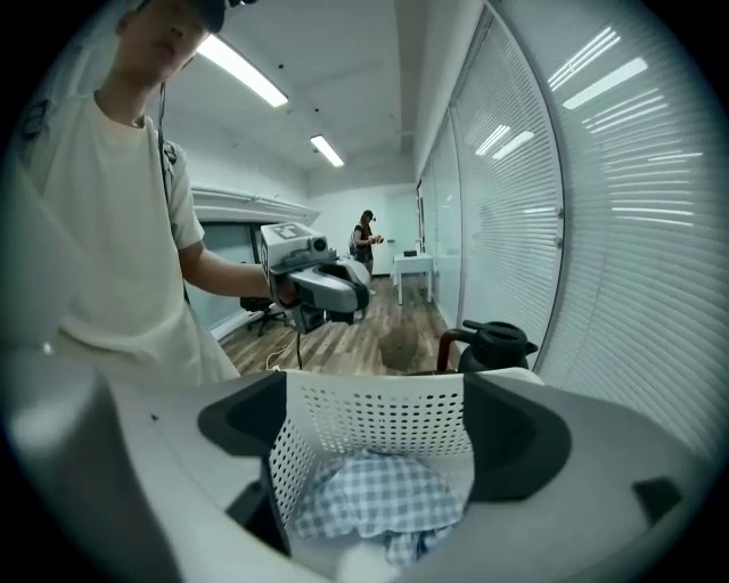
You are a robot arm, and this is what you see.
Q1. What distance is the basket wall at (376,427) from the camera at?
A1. The camera is separated from the basket wall at (376,427) by 21.5 cm.

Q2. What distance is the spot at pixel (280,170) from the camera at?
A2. The camera is separated from the spot at pixel (280,170) by 314.5 cm.

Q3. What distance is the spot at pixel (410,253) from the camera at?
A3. The camera is separated from the spot at pixel (410,253) by 285.9 cm.

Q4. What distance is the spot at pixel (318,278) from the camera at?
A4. The camera is separated from the spot at pixel (318,278) by 17.9 cm.

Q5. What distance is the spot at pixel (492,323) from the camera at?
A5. The camera is separated from the spot at pixel (492,323) by 27.4 cm.

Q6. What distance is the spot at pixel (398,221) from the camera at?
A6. The camera is separated from the spot at pixel (398,221) by 405.9 cm.

